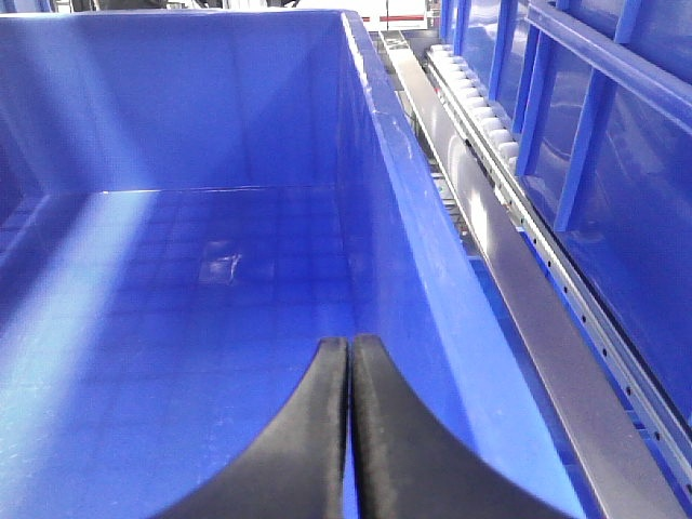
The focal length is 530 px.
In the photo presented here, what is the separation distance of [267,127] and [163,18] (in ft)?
0.412

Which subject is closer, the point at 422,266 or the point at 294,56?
the point at 422,266

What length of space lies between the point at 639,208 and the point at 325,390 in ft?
1.129

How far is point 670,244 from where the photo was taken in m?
0.335

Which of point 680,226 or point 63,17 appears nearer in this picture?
point 680,226

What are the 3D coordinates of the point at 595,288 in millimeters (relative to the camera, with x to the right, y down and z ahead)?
(198, 37, 427)

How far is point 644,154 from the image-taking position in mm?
355

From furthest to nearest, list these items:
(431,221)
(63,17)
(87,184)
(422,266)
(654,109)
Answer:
(87,184), (63,17), (654,109), (431,221), (422,266)

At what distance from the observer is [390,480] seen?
66mm

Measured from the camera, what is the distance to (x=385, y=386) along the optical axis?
9.2 centimetres

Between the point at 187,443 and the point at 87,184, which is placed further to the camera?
the point at 87,184

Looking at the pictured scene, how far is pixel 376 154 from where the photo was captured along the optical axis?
0.271 m

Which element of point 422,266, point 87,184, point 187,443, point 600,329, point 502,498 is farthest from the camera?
point 87,184

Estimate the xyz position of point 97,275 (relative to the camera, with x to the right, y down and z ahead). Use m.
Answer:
(-0.200, 0.027, 0.435)

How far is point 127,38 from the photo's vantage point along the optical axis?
1.508 feet

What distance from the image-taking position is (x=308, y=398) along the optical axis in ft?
0.292

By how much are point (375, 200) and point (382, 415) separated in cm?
20.1

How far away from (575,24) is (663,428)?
0.301 meters

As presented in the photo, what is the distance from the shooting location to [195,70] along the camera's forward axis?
1.571 ft

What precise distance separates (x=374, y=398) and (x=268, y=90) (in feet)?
1.457

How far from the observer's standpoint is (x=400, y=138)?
26.5cm

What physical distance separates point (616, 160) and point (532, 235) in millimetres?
144

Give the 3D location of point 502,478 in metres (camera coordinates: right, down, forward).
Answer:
(0.019, 0.029, 0.067)
